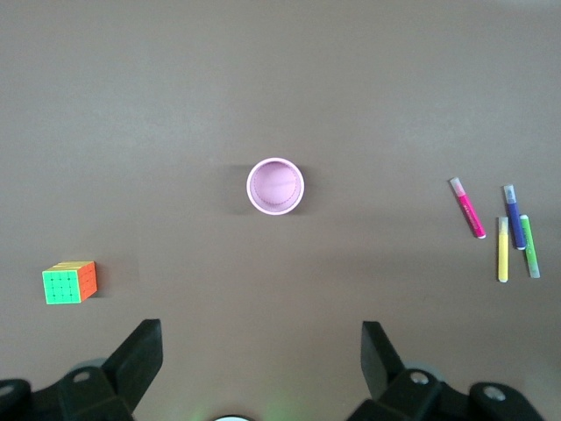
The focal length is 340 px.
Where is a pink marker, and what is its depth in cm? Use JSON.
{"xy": [466, 208], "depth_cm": 64.7}
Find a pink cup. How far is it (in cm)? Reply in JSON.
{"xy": [276, 186], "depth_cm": 62.5}
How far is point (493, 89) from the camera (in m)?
0.621
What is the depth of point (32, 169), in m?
0.614
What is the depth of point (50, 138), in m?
0.607
